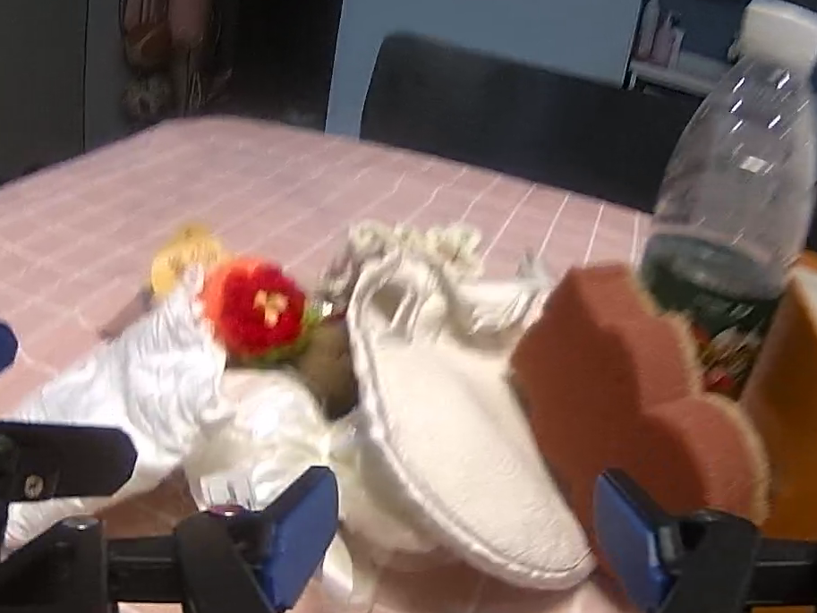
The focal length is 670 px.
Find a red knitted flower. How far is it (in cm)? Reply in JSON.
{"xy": [256, 302], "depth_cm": 23.3}
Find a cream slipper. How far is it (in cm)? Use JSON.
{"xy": [463, 444], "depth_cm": 21.2}
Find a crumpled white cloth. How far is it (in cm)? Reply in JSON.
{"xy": [123, 381], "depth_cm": 20.4}
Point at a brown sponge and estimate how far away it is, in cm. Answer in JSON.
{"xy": [625, 408], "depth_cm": 21.6}
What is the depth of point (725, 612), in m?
0.069
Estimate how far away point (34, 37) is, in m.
2.006
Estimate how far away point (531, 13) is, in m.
1.839
